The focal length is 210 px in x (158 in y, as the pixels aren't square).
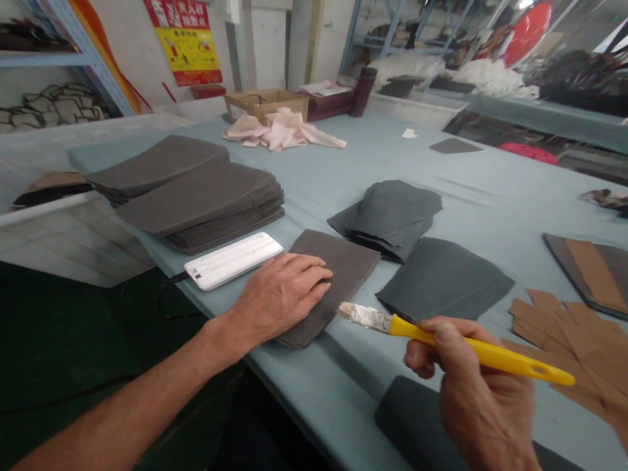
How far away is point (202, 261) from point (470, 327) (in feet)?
1.088

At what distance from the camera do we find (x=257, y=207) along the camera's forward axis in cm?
36.2

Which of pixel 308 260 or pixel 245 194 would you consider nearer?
pixel 308 260

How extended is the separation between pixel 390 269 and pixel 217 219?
0.314 m

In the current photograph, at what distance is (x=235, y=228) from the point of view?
1.185 feet

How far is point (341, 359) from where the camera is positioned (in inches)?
10.40

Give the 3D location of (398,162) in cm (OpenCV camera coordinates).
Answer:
(26.9, -31.2, 69.6)

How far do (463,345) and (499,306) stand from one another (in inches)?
10.64

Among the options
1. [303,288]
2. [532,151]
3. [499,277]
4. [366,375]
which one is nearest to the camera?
[303,288]

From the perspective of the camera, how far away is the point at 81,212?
0.644 meters

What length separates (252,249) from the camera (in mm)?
335

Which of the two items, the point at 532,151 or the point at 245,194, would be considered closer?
the point at 245,194

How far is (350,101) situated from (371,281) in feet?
3.537

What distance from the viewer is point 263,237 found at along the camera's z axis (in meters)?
0.359

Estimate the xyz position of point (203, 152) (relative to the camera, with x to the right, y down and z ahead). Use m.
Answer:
(-0.207, -0.205, 0.379)

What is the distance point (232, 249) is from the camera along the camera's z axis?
329mm

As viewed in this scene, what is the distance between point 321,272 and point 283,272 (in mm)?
49

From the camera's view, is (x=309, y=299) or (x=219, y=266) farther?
(x=219, y=266)

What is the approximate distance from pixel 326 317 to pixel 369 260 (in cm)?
13.2

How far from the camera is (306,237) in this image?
1.124 feet

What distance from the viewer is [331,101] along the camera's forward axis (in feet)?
2.998

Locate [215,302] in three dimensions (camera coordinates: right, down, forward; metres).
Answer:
(-0.146, 0.131, 0.294)

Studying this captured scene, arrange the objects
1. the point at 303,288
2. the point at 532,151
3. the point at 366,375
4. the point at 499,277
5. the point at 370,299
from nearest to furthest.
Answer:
1. the point at 303,288
2. the point at 366,375
3. the point at 370,299
4. the point at 499,277
5. the point at 532,151
